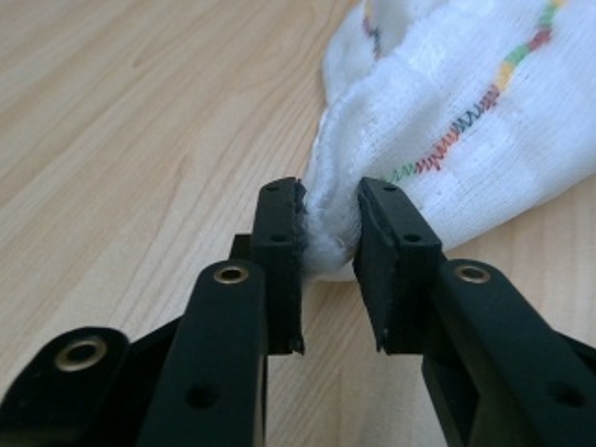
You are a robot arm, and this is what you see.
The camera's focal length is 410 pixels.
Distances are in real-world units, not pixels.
Can you measure the spot at pixel x=406, y=226 to the spot at pixel x=159, y=146? Tell me briefly.

About 0.133 metres.

Please report the distance between the lens and the spot at pixel x=274, y=343. Tell me briefly.

Close to 0.085 metres.

Are the camera and the spot at pixel x=406, y=226 more than 0.2 metres apart?

No

What's the camera's distance to the spot at pixel x=12, y=218? Tell me briefly.

Looks like 0.164 metres.

Distance of the spot at pixel x=81, y=239 from the lens? Tell me briefly.

0.157 metres.

